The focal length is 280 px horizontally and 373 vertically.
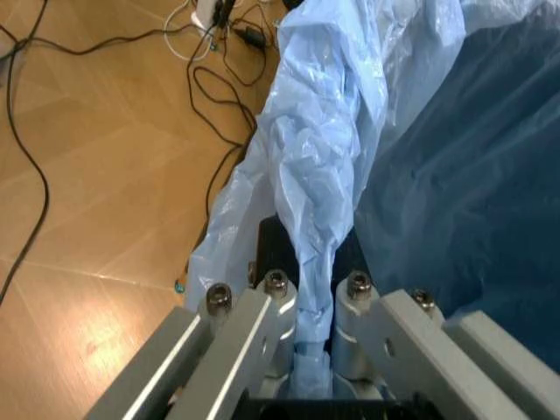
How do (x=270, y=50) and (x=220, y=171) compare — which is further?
(x=270, y=50)

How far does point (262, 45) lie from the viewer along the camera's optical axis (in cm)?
129.3

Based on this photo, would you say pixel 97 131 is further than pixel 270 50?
No

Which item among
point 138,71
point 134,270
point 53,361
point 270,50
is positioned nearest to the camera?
point 53,361

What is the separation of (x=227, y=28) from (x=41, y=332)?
3.424 ft

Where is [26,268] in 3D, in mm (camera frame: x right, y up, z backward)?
(-611, -102, -686)

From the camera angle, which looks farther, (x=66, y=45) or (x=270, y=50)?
(x=270, y=50)

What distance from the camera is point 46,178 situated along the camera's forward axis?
0.76 metres

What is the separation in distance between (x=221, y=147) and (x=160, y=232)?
325mm

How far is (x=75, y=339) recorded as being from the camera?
68.2 cm

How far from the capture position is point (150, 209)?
2.813ft

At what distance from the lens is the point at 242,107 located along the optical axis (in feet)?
3.75

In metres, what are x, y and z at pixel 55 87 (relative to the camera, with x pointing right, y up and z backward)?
(-0.672, 0.283, -0.851)

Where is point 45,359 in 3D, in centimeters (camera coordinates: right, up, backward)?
(-53.3, -25.3, -64.8)

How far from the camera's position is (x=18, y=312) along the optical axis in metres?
0.66

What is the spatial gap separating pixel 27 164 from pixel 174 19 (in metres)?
0.66

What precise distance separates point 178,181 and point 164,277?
0.24 m

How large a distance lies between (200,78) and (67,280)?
68.3 cm

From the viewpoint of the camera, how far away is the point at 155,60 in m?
1.03

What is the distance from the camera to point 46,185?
0.76 metres

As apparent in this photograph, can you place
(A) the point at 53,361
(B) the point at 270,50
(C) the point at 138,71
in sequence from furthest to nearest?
(B) the point at 270,50, (C) the point at 138,71, (A) the point at 53,361

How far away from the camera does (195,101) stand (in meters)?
1.05

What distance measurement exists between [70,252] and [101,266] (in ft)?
0.26
